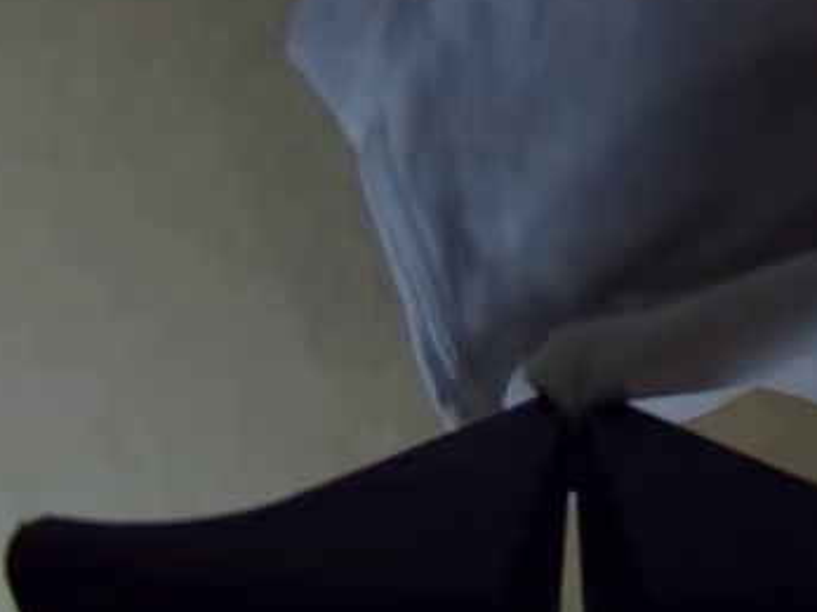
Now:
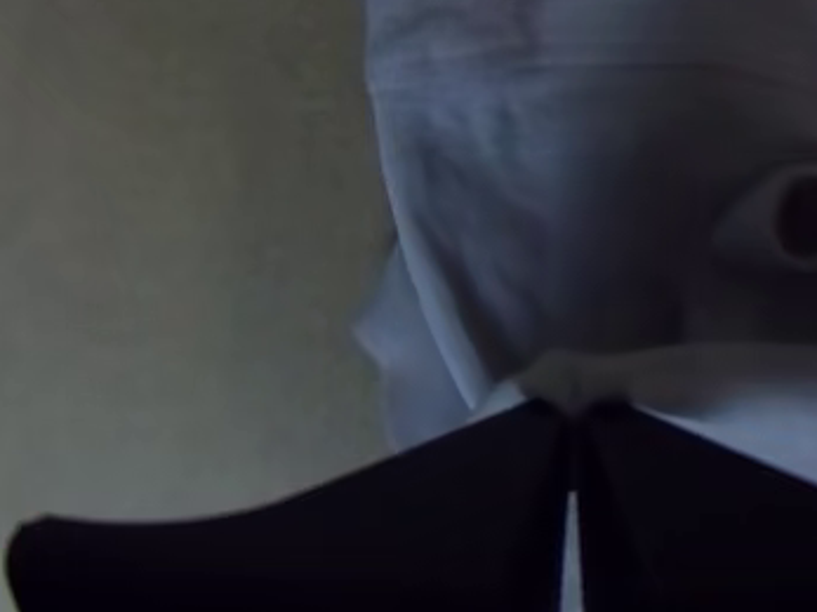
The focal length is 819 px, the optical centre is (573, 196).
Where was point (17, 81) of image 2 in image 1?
out of view
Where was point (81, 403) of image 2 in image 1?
out of view
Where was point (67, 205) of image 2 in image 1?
out of view
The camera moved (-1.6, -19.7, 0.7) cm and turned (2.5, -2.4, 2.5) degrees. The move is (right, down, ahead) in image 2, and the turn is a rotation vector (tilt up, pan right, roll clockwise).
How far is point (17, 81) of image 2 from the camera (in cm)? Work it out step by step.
In image 1: out of view, so can't triangulate
Depth: about 15.5 cm
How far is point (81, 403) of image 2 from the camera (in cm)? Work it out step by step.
In image 1: out of view, so can't triangulate
Depth: about 16.7 cm
